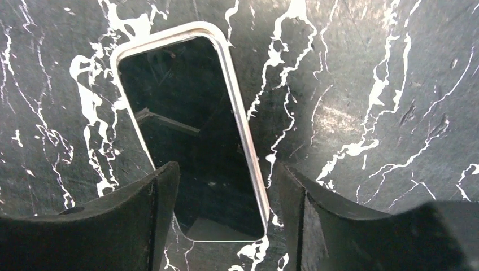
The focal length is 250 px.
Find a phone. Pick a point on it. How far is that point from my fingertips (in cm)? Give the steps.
Where the fingertips would meet: at (226, 167), depth ~ 14.9 cm
Phone: at (173, 70), depth ~ 15.5 cm
Forward = object depth - fingertip depth = 15.5 - 14.9 = 0.6 cm
Right of the fingertips ~ -3.4 cm
Down from the fingertips ~ -6.1 cm
Distance = sqrt(forward**2 + right**2 + down**2) = sqrt(0.6**2 + (-3.4)**2 + (-6.1)**2) = 7.0 cm
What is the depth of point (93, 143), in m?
0.20
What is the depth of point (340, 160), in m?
0.17
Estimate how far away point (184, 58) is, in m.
0.15
